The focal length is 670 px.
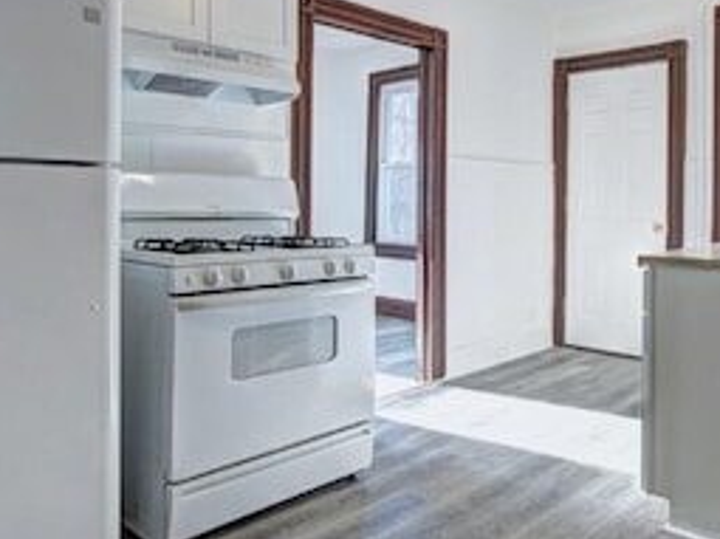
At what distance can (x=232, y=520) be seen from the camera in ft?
8.39

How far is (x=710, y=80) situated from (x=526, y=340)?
2165 mm

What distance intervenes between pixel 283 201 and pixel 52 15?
1.40 meters

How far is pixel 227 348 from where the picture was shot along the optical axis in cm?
245

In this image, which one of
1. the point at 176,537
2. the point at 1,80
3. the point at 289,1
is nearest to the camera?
the point at 1,80

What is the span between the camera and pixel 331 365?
8.89 feet

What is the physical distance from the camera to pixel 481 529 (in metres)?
2.34

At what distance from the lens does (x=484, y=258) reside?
438cm

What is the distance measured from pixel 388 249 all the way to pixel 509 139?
2.21 metres

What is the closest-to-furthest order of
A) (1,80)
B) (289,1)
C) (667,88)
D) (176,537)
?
(1,80)
(176,537)
(289,1)
(667,88)

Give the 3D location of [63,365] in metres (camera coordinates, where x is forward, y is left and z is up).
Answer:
(2.13, 0.74, -0.24)

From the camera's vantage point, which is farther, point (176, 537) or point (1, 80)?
point (176, 537)

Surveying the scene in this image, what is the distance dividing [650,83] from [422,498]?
3095 mm

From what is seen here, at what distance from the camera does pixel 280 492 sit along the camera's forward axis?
2.62 meters

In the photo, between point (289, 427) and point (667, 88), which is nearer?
point (289, 427)

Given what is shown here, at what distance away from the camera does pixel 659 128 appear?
13.5ft

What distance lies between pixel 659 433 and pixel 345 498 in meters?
1.19

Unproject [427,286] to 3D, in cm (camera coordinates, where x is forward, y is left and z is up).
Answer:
(415, -45, -9)

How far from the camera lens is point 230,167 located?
3.19 meters

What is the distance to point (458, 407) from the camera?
3677 mm

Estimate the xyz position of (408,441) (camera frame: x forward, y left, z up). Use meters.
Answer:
(3.25, -0.26, -0.78)

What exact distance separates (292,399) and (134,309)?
61 cm

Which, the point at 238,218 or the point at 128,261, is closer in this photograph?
the point at 128,261
